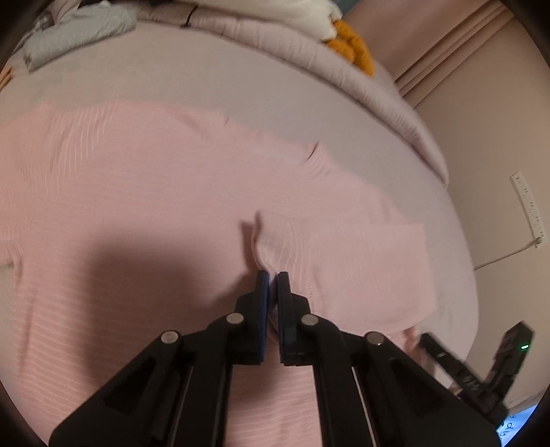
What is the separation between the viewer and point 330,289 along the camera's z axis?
6.06 inches

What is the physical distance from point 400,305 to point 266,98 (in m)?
0.300

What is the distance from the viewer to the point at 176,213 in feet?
0.421

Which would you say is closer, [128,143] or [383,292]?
[128,143]

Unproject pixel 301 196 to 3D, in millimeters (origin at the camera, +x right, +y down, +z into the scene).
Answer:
(24, -27, 191)

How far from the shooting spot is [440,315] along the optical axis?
0.256 metres

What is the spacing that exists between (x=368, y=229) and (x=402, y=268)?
0.061 metres

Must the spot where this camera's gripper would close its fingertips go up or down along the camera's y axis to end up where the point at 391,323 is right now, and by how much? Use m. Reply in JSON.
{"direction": "down", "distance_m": 0.059}

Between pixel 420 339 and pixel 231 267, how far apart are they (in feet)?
0.756

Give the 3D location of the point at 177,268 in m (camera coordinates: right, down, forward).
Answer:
(-0.058, 0.025, 0.115)

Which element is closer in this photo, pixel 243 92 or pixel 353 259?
pixel 353 259

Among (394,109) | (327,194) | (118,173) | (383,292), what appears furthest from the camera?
(394,109)

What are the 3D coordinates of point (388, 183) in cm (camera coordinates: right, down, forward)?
(19.6, -7.3, 32.3)

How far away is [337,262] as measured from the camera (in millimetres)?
168

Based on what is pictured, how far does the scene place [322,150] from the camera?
245 mm

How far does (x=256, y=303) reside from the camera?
87 mm

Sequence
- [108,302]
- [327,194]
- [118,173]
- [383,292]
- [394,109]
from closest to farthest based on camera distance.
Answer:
[108,302] → [118,173] → [383,292] → [327,194] → [394,109]

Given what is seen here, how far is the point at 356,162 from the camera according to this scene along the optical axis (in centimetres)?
29.0

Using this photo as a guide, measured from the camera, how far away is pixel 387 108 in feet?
1.543

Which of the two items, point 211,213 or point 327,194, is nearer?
point 211,213

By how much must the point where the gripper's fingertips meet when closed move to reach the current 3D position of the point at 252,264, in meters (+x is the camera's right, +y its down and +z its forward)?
(-0.015, -0.009, 0.010)

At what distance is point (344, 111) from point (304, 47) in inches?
7.39

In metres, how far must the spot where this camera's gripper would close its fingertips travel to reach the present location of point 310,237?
0.055

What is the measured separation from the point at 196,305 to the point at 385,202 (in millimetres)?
275

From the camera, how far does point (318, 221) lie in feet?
0.606

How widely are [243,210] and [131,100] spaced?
0.166 metres

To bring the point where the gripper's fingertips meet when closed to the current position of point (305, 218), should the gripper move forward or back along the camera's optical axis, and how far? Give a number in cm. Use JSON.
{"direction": "forward", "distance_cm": 4.9}
